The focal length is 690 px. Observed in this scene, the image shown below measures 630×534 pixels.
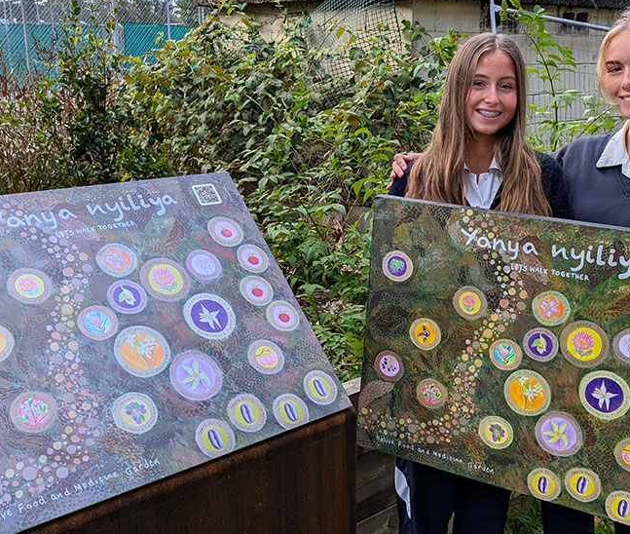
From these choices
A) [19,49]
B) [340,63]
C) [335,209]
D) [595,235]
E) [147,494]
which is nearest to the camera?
[147,494]

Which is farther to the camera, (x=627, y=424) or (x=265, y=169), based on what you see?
(x=265, y=169)

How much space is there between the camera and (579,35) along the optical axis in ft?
17.3

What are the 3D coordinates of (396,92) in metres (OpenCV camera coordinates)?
(0.46, -0.98, 3.85)

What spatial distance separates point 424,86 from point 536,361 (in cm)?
261

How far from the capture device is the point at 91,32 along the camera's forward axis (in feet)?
11.8

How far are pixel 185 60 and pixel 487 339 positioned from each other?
3390 mm

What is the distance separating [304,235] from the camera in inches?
125

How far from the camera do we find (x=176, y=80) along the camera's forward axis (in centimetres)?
438

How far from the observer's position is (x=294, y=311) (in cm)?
154

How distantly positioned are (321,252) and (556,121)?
1.32 m

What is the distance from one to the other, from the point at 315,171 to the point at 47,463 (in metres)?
2.40

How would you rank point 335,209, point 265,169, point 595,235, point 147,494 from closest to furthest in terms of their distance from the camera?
point 147,494 → point 595,235 → point 335,209 → point 265,169

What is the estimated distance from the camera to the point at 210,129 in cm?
428

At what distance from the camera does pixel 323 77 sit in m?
4.41

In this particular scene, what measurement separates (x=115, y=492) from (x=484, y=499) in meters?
1.08

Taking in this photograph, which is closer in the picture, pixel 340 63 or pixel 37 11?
pixel 340 63

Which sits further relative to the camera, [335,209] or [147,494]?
[335,209]

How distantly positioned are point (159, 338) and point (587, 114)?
3093 millimetres

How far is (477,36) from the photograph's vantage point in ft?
5.91

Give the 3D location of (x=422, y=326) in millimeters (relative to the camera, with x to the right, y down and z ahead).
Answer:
(260, 145, 1674)

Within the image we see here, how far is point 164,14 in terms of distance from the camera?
11.4 meters

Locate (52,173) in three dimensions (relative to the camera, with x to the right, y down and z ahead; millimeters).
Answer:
(-1417, -501, 3673)
